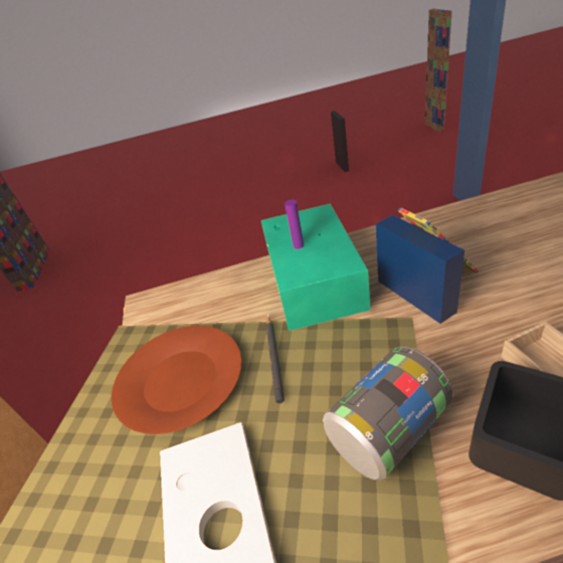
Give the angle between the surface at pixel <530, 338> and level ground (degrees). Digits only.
88

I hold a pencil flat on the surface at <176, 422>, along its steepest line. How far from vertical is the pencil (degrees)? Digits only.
73

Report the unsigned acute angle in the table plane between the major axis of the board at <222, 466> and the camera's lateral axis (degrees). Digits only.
74

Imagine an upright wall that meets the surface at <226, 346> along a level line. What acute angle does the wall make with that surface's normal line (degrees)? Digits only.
17

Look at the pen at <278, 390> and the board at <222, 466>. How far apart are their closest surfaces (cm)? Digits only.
4.5

